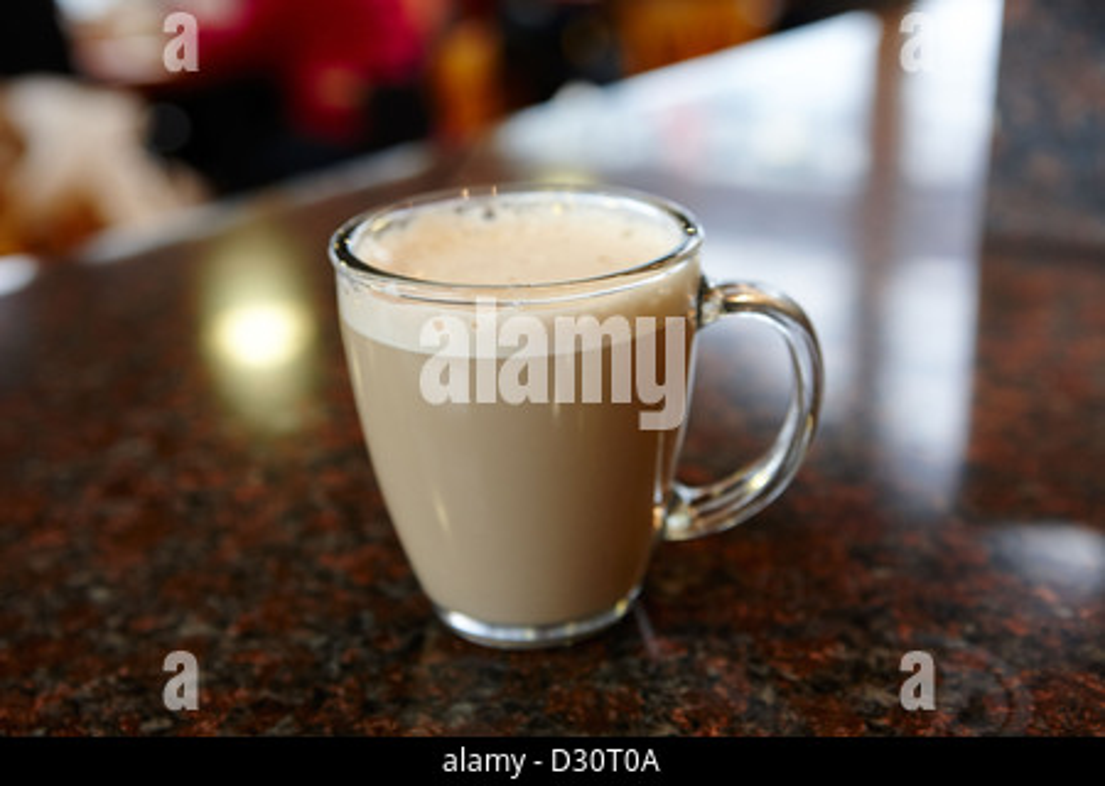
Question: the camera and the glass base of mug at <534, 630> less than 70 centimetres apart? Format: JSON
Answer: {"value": true}

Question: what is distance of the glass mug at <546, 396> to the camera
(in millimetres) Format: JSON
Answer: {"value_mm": 396}

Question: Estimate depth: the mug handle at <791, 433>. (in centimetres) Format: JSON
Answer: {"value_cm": 43.2}

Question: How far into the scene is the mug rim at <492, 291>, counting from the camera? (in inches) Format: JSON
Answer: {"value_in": 15.2}

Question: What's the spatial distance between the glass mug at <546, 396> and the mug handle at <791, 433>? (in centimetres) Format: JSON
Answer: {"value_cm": 7.0}

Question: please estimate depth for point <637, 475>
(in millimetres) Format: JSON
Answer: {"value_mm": 420}

